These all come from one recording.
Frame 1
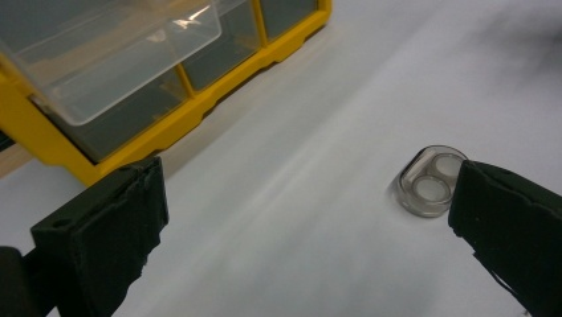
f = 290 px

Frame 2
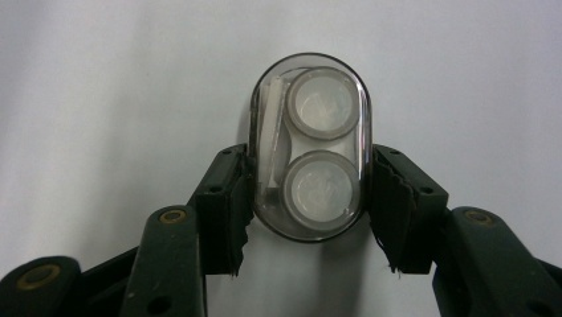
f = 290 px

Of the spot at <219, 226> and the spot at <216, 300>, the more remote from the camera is the spot at <216, 300>.
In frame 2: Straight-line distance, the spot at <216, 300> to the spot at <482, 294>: 81 millimeters.
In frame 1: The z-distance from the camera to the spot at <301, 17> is 397 millimeters.
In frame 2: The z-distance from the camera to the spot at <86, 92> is 113 millimeters.
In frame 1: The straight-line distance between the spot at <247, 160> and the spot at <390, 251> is 147 millimeters.
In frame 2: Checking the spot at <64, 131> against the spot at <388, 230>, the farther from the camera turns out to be the spot at <64, 131>.
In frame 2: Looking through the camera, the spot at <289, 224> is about 81 millimeters away.
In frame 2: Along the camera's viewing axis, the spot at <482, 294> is 48 millimeters out.
